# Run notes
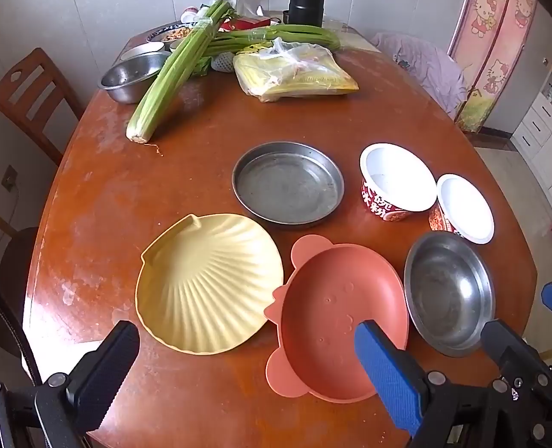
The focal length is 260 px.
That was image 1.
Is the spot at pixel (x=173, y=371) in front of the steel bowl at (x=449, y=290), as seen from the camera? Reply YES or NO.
YES

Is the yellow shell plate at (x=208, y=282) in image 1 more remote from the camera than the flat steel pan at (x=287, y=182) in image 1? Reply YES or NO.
NO

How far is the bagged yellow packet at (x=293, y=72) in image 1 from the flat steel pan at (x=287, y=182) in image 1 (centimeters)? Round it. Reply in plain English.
~22 cm

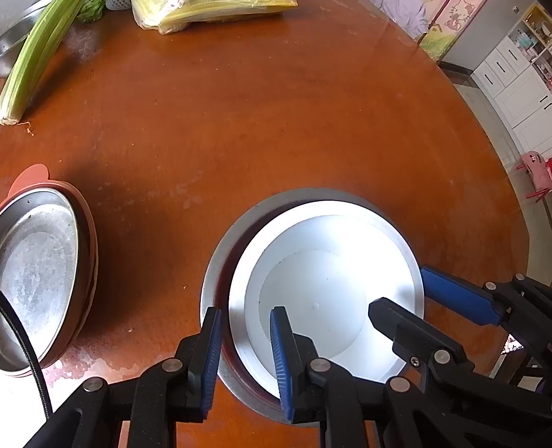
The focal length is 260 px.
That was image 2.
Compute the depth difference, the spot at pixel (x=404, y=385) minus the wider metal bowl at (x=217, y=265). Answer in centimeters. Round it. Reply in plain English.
Around -7 cm, I think.

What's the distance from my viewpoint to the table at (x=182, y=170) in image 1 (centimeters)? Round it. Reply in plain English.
Close to 35 cm.

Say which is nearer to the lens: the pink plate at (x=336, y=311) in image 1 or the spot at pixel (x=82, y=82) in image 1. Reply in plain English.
The closer one is the pink plate at (x=336, y=311) in image 1.

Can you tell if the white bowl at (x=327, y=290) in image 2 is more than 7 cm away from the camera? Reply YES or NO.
YES

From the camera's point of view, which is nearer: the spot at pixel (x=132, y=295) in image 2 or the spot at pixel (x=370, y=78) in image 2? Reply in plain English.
The spot at pixel (x=132, y=295) in image 2.

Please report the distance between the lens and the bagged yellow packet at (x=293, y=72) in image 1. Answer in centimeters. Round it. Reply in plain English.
Its depth is about 40 cm.

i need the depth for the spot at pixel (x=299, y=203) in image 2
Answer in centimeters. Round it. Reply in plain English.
Close to 16 cm.

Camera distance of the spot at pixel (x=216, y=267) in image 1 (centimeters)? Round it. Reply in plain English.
Its depth is about 27 cm.

